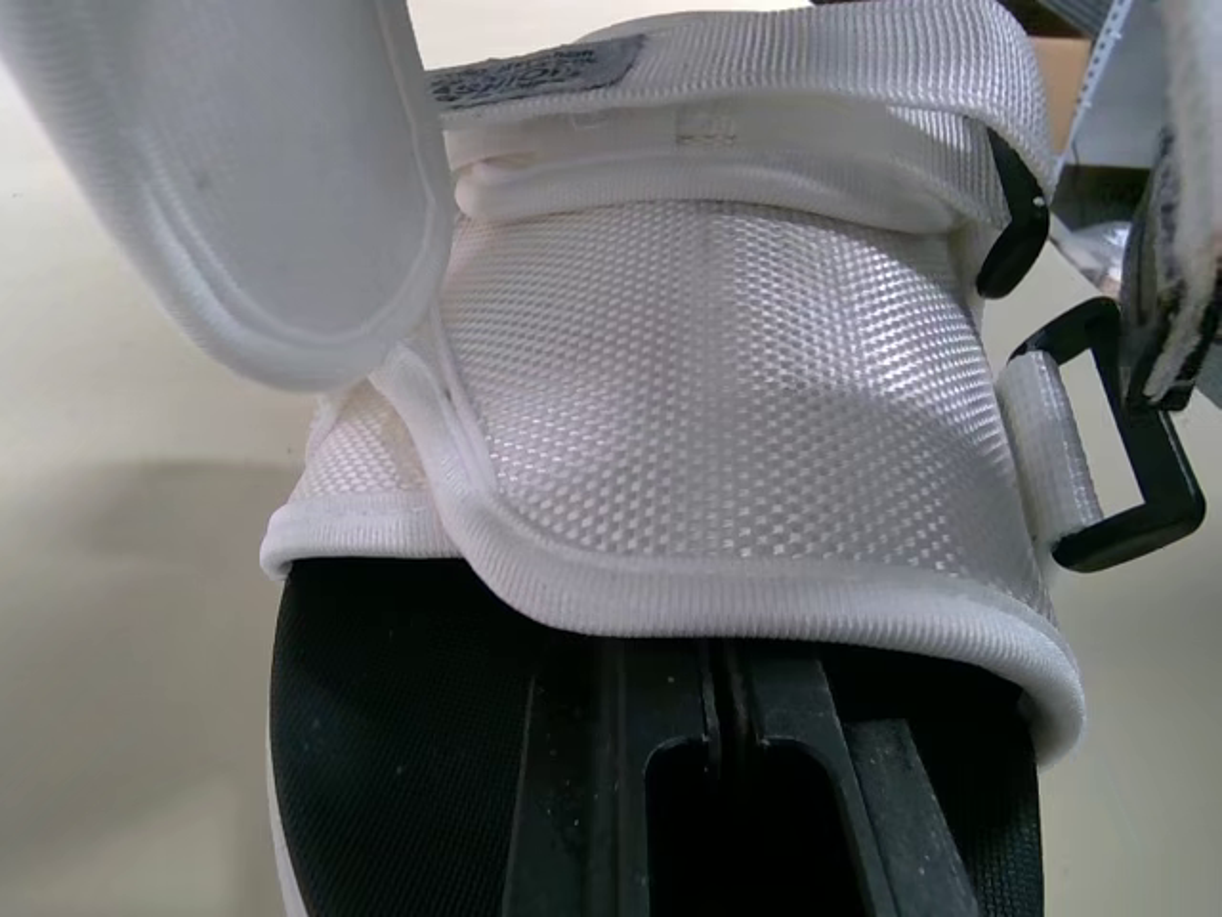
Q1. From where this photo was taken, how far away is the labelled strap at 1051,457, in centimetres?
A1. 8.7 centimetres.

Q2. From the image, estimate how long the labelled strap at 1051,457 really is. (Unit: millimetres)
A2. 23 millimetres.

